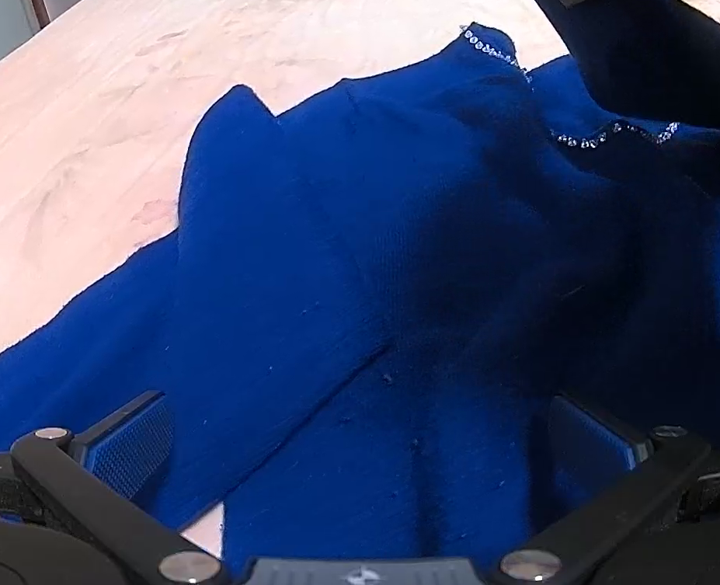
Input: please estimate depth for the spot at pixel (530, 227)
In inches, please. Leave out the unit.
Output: 9.1
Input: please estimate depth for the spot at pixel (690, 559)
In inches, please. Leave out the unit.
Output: 2.3
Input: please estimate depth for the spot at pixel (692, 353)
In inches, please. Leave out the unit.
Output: 6.9
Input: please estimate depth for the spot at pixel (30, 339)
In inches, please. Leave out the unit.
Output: 8.6
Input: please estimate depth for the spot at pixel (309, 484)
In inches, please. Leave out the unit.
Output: 6.5
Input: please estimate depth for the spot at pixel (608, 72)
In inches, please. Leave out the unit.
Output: 9.0
